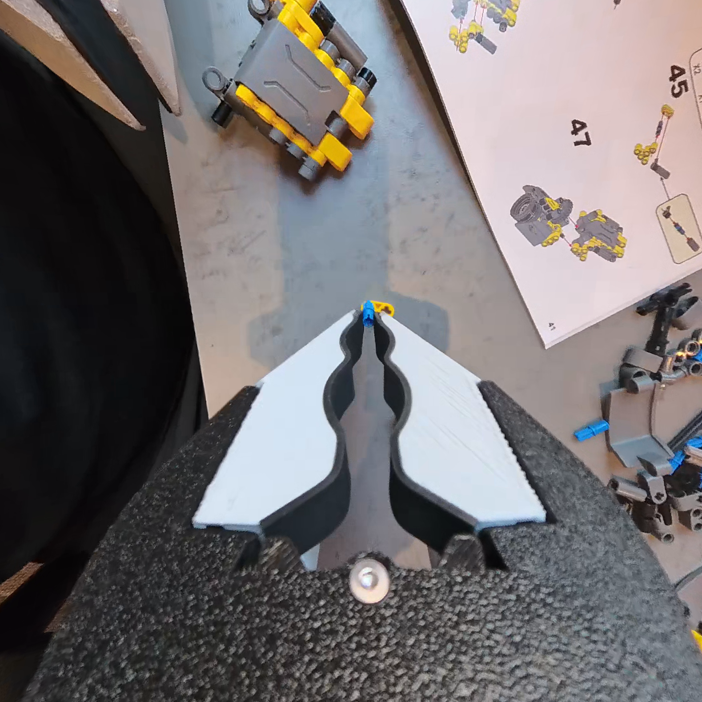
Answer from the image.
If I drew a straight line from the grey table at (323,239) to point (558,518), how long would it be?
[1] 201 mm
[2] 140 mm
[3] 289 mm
[2] 140 mm
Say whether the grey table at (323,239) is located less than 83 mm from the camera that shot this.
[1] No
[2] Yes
[1] No
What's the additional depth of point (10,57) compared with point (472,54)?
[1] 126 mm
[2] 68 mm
[2] 68 mm
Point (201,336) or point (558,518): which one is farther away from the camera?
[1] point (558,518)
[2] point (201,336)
[2] point (201,336)
